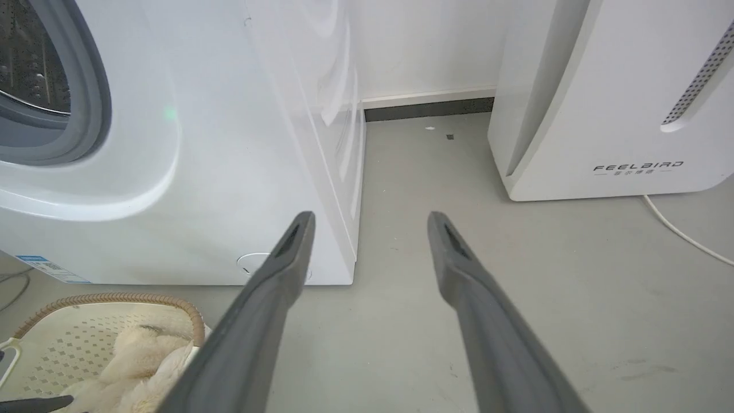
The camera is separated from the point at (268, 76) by 20.0 cm.
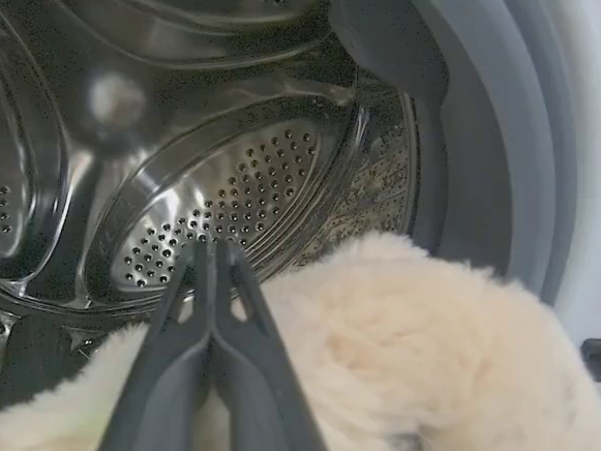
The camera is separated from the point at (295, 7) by 52.1 cm.
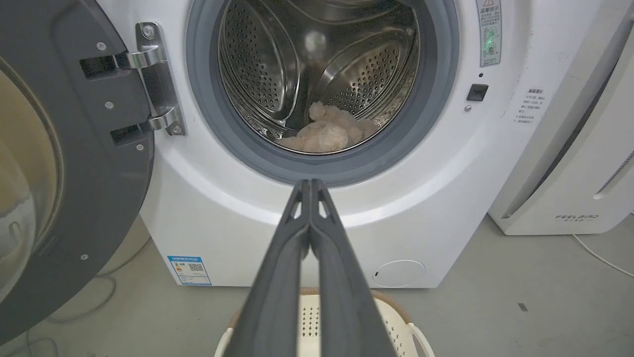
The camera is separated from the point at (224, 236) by 45.1 cm.
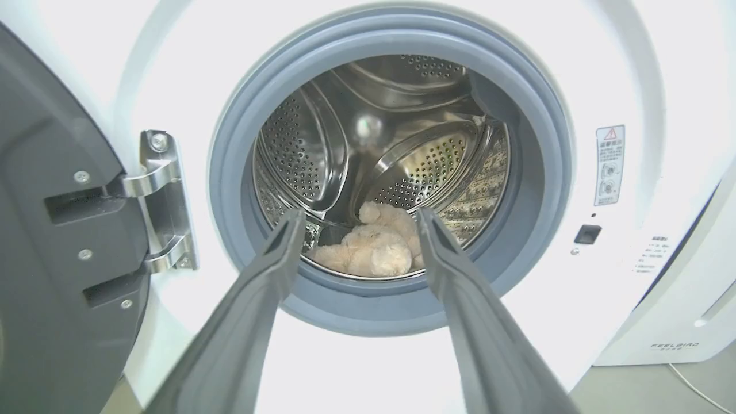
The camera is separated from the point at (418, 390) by 37.4 cm.
